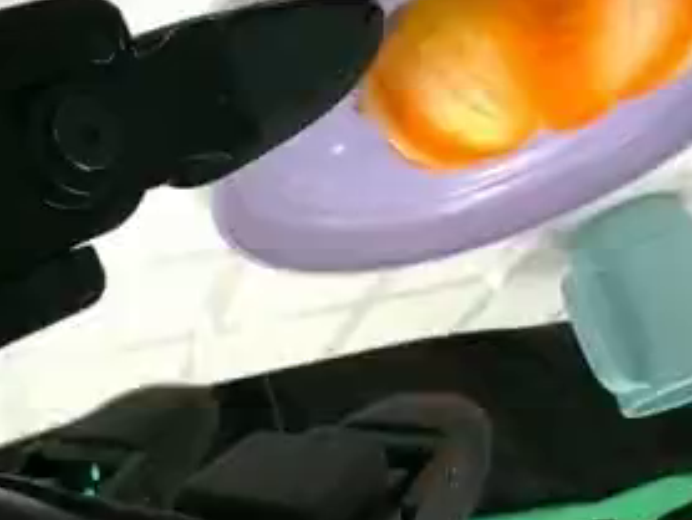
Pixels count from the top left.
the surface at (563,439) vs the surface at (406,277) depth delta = 46 centimetres
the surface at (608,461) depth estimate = 96 centimetres
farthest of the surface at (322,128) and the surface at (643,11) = the surface at (322,128)
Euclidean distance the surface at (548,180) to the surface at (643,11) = 14 centimetres
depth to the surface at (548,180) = 40 centimetres
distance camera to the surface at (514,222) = 41 centimetres
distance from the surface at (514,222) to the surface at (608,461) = 63 centimetres
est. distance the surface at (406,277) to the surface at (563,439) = 52 centimetres
